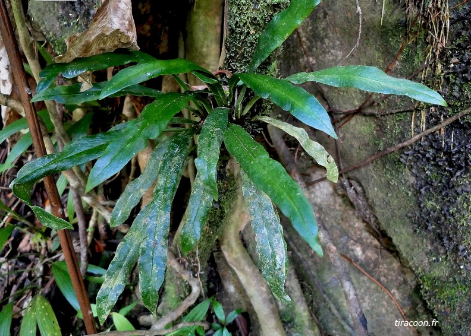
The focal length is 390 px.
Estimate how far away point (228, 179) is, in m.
0.732
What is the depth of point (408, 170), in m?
0.783
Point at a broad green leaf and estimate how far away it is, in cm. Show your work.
Location: (161, 219)
Edge pixels: (145, 305), (179, 134)
Span in pixels = sqrt((179 - 145)**2 + (305 - 134)**2) = 174 px
Real span ~ 27.0 cm
Depth = focal length * real span / span in pixels = 390 * 27.0 / 174 = 60.5 cm
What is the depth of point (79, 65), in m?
0.578
